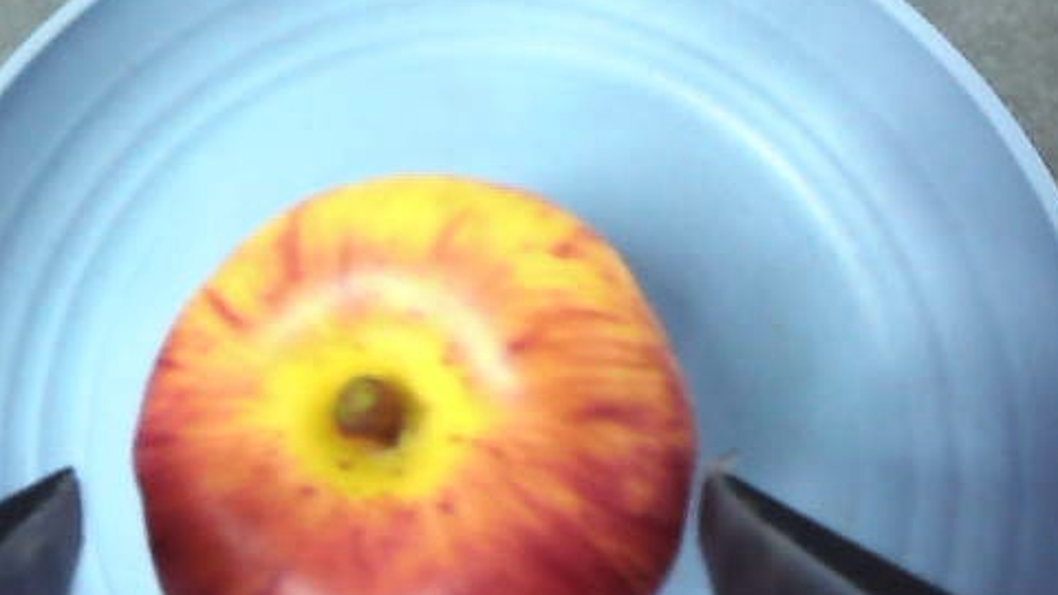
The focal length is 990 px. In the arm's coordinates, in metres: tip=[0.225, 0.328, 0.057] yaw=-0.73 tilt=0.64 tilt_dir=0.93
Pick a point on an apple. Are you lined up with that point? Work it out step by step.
Apple: pixel (417, 450)
Where the gripper would land, going straight down: (400, 495)
Error right in the image ≈ 0.004 m
Error up in the image ≈ 0.002 m
Image right, in the arm's axes = (cos(yaw), sin(yaw)) = (cos(-0.73), sin(-0.73)) = (0.745, -0.667)
Image up, in the arm's axes = (-sin(yaw), cos(yaw)) = (0.667, 0.745)
Move = error right × image right + error up × image up = 0.004 × (0.745, -0.667) + 0.002 × (0.667, 0.745) = (0.004, -0.001) m
Target = tip + move = (0.225, 0.328) + (0.004, -0.001) = (0.229, 0.327) m
Distance to move = √(0.004² + (-0.001)²) = 0.004 m
Lined up (within 0.02 m)? 0.004 < 0.02, so yes
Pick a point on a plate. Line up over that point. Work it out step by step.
Plate: pixel (827, 153)
Where the gripper would land, going straight down: (400, 495)
Error right in the image ≈ 0.073 m
Error up in the image ≈ 0.061 m
Image right, in the arm's axes = (cos(yaw), sin(yaw)) = (cos(-0.73), sin(-0.73)) = (0.745, -0.667)
Image up, in the arm's axes = (-sin(yaw), cos(yaw)) = (0.667, 0.745)
Move = error right × image right + error up × image up = 0.073 × (0.745, -0.667) + 0.061 × (0.667, 0.745) = (0.095, -0.003) m
Target = tip + move = (0.225, 0.328) + (0.095, -0.003) = (0.320, 0.325) m
Distance to move = √(0.095² + (-0.003)²) = 0.095 m
Already lined up (within 0.02 m)? 0.095 ≥ 0.02, so no
